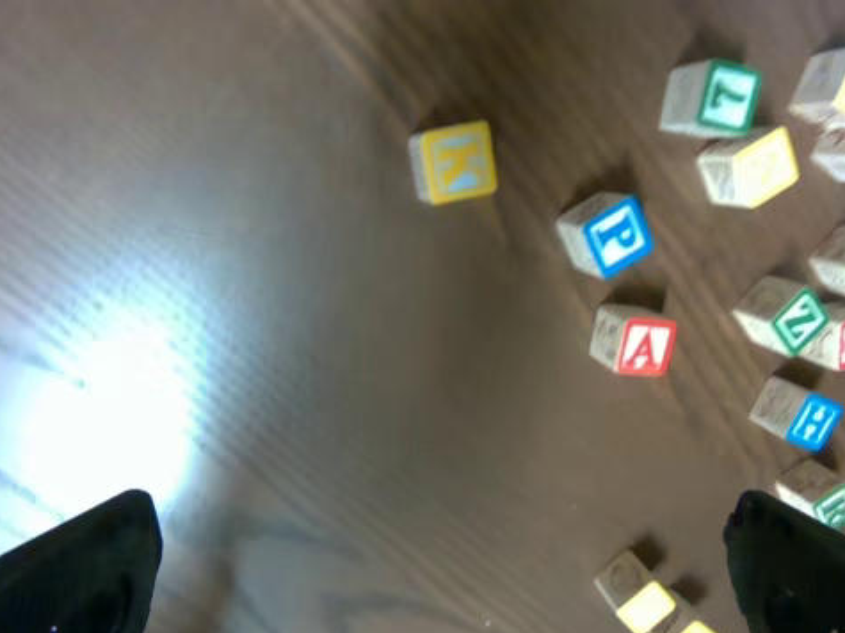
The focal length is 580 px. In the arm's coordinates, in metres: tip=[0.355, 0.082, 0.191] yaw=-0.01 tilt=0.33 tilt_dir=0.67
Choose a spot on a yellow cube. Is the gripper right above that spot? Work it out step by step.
Yellow cube: at (452, 150)
Where the gripper would land: (332, 291)
Offset right in the picture ≈ 0.050 m
Offset up in the picture ≈ 0.067 m
Picture right, in the arm's axes = (cos(yaw), sin(yaw)) = (cos(-0.01), sin(-0.01)) = (1.000, -0.010)
Picture up, in the arm's axes = (-sin(yaw), cos(yaw)) = (0.010, 1.000)
Move = offset right × picture right + offset up × picture up = 0.050 × (1.000, -0.010) + 0.067 × (0.010, 1.000) = (0.051, 0.067) m
Target = tip + move = (0.355, 0.082) + (0.051, 0.067) = (0.406, 0.149) m
Distance to move = √(0.051² + 0.067²) = 0.084 m
Lined up (within 0.02 m)? 0.084 ≥ 0.02, so no
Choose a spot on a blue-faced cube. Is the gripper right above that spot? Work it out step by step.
Blue-faced cube: at (602, 228)
Where the gripper would land: (332, 291)
Offset right in the picture ≈ 0.124 m
Offset up in the picture ≈ 0.032 m
Picture right, in the arm's axes = (cos(yaw), sin(yaw)) = (cos(-0.01), sin(-0.01)) = (1.000, -0.010)
Picture up, in the arm's axes = (-sin(yaw), cos(yaw)) = (0.010, 1.000)
Move = offset right × picture right + offset up × picture up = 0.124 × (1.000, -0.010) + 0.032 × (0.010, 1.000) = (0.124, 0.031) m
Target = tip + move = (0.355, 0.082) + (0.124, 0.031) = (0.479, 0.113) m
Distance to move = √(0.124² + 0.031²) = 0.128 m
Lined up (within 0.02 m)? 0.128 ≥ 0.02, so no
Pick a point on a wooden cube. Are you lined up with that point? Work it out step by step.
Wooden cube: at (748, 166)
Where the gripper would land: (332, 291)
Offset right in the picture ≈ 0.199 m
Offset up in the picture ≈ 0.062 m
Picture right, in the arm's axes = (cos(yaw), sin(yaw)) = (cos(-0.01), sin(-0.01)) = (1.000, -0.010)
Picture up, in the arm's axes = (-sin(yaw), cos(yaw)) = (0.010, 1.000)
Move = offset right × picture right + offset up × picture up = 0.199 × (1.000, -0.010) + 0.062 × (0.010, 1.000) = (0.200, 0.060) m
Target = tip + move = (0.355, 0.082) + (0.200, 0.060) = (0.555, 0.142) m
Distance to move = √(0.200² + 0.060²) = 0.209 m
Lined up (within 0.02 m)? 0.209 ≥ 0.02, so no
